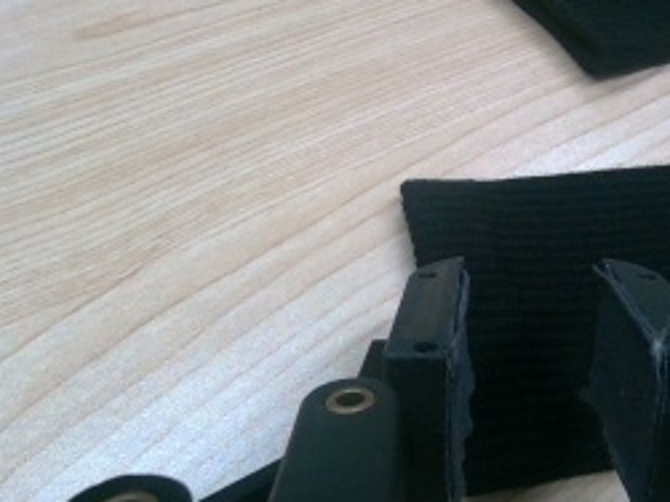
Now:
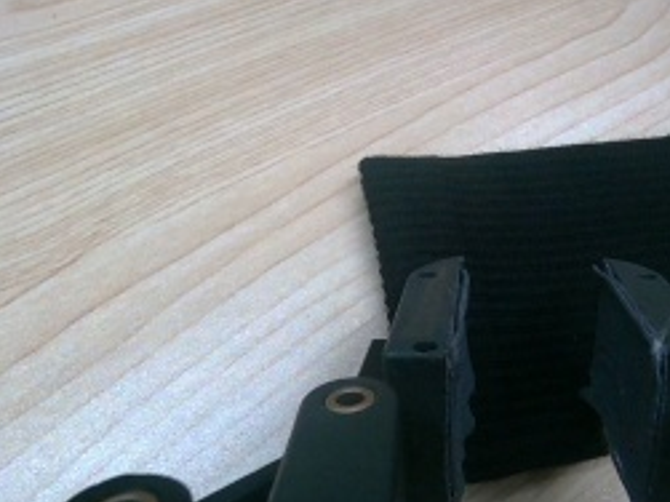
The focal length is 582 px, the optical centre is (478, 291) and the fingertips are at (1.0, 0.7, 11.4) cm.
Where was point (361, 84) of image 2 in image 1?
[400, 109]
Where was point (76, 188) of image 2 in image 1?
[136, 204]
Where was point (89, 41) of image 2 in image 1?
[146, 68]
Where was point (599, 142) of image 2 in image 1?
[626, 168]
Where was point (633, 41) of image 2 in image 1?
[658, 70]
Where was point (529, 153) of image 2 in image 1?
[560, 177]
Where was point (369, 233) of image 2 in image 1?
[410, 251]
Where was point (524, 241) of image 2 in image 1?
[555, 261]
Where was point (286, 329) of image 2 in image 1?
[331, 340]
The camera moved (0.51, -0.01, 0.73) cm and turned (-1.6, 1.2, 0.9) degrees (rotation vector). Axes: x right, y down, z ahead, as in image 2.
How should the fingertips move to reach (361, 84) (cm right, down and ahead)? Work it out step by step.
Match in image 1: (400, 109)
Lens distortion: small
Without the rotation = (400, 109) rotated by (1.6, -1.2, -0.9) degrees = (384, 92)
Parallax in x = 384 - 361 = 23 px
Pixels from centre = 384 - 478 = -94 px
Depth = (focal length * move right - pixels from centre * move ahead) / parallax = (582 * 0.51 - (-94) * 0.73) / 23 = (296.82 - (-68.62)) / 23 = 365.44 / 23 = 15.9 cm
Right of the camera = (x - centre x) * depth / focal length = (361 - 478) * 15.9 / 582 = -3.2 cm
Down from the camera = (y - centre y) * depth / focal length = (84 - 291) * 15.9 / 582 = -5.7 cm
From the fingertips = (right, down, depth) - fingertips = (-3.2, -5.7, 15.9) - (1.0, 0.7, 11.4) = (-4.2, -6.4, 4.5) cm
Between the fingers? no
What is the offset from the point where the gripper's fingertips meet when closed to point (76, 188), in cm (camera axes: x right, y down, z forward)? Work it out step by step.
Match in image 1: (136, 204)
Lens distortion: small
Without the rotation = (136, 204) rotated by (1.6, -1.2, -0.9) degrees = (116, 192)
Parallax in x = 116 - 76 = 40 px
Pixels from centre = 116 - 478 = -362 px
Depth = (focal length * move right - pixels from centre * move ahead) / parallax = (582 * 0.51 - (-362) * 0.73) / 40 = (296.82 - (-264.26)) / 40 = 561.08 / 40 = 14.0 cm
Right of the camera = (x - centre x) * depth / focal length = (76 - 478) * 14.0 / 582 = -9.7 cm
Down from the camera = (y - centre y) * depth / focal length = (188 - 291) * 14.0 / 582 = -2.5 cm
From the fingertips = (right, down, depth) - fingertips = (-9.7, -2.5, 14.0) - (1.0, 0.7, 11.4) = (-10.7, -3.2, 2.6) cm
Between the fingers? no
